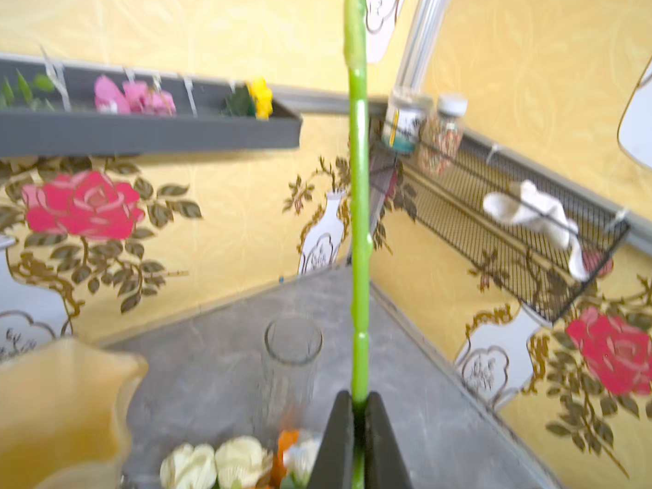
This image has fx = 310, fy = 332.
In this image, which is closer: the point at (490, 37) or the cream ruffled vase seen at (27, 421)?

Going with the cream ruffled vase seen at (27, 421).

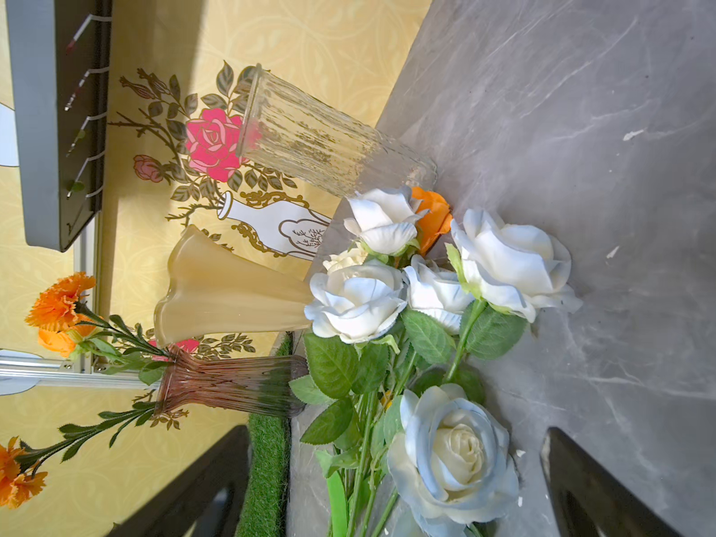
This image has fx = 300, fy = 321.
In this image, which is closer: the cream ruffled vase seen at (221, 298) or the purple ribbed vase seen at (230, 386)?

Going with the cream ruffled vase.

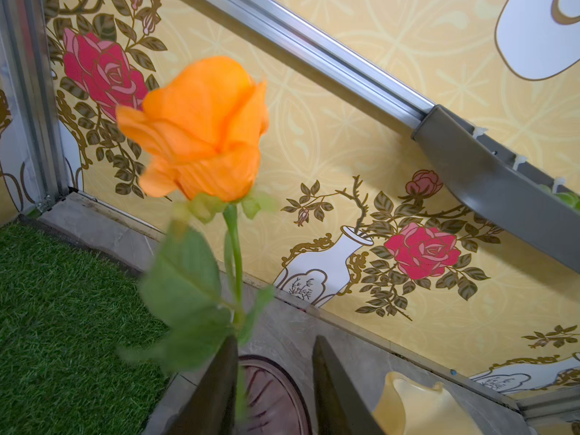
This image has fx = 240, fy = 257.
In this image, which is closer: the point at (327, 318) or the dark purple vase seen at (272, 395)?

Going with the dark purple vase seen at (272, 395).

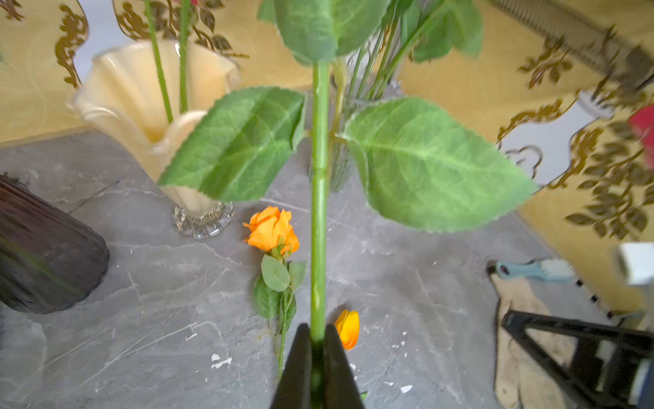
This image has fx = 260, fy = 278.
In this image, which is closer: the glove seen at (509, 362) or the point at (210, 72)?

Going with the point at (210, 72).

